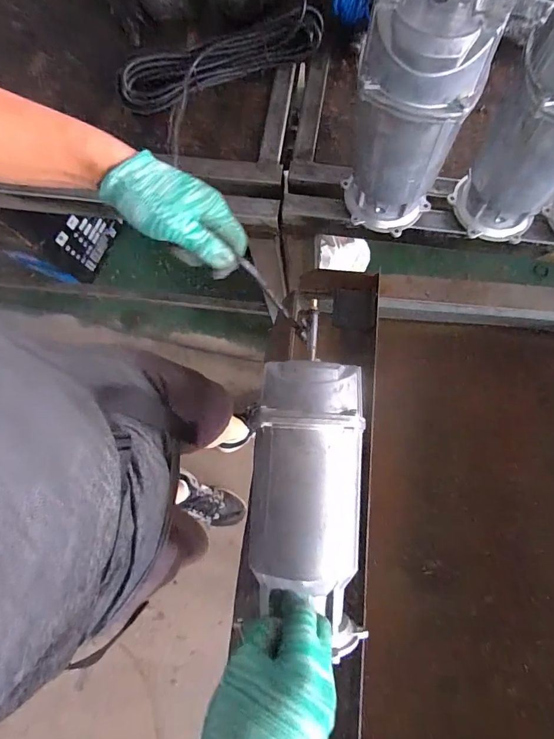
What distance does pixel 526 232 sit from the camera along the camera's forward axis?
57.9cm

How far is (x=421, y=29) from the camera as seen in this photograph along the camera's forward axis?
32.2 cm

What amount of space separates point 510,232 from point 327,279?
11.45 inches

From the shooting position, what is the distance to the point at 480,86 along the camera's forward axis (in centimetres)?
36.7

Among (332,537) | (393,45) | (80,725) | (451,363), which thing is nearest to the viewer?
(393,45)

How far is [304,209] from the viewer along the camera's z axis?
24.78 inches

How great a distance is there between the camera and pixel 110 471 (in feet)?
1.185

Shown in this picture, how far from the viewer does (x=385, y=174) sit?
18.92 inches

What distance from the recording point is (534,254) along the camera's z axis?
2.008 feet

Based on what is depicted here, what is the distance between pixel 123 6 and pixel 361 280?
0.726 metres

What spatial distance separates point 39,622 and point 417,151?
0.561m

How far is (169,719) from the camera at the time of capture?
44.96 inches

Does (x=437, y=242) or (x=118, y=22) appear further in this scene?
(x=118, y=22)

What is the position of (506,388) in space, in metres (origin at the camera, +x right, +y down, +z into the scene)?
(0.439, 0.034, 0.727)

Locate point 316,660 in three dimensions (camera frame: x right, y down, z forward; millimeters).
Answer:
(32, 215, 315)

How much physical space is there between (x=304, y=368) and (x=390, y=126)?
0.287 metres

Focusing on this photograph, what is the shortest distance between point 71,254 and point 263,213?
0.995 m

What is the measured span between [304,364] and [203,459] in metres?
1.006

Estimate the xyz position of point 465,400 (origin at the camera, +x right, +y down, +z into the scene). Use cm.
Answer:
(37.7, 5.7, 76.8)

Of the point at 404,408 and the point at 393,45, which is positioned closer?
the point at 393,45

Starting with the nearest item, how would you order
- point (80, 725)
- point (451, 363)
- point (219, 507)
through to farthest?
point (451, 363), point (219, 507), point (80, 725)

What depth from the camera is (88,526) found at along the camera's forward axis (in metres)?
0.337

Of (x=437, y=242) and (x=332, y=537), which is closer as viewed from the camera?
(x=332, y=537)
